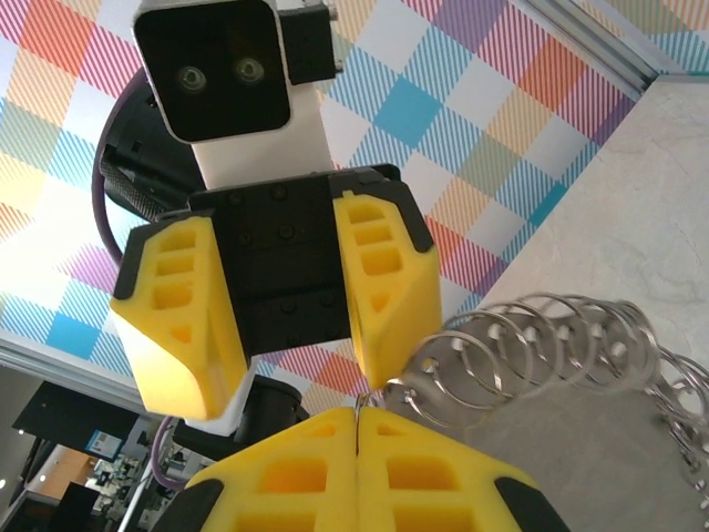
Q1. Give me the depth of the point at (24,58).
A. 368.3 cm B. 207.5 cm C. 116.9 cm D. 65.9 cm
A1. D.

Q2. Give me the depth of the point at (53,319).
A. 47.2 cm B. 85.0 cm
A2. B.

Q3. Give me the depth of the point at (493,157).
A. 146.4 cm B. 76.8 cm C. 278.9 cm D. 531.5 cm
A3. B.

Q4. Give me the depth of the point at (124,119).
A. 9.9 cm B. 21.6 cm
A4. B.

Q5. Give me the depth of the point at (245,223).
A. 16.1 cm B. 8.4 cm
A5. A.

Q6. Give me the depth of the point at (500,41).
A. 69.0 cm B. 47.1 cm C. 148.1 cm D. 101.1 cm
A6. A.

